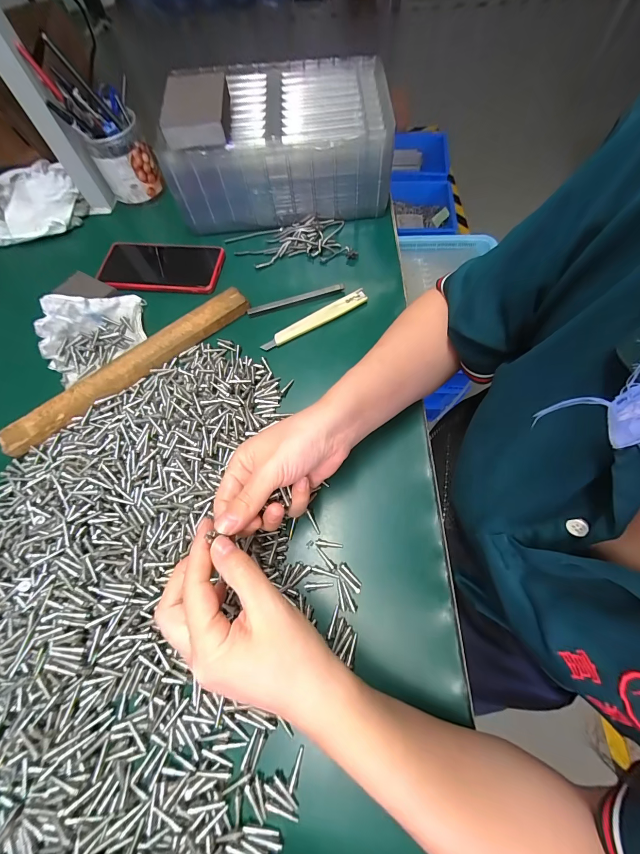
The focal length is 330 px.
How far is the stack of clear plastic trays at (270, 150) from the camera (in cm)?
45.7
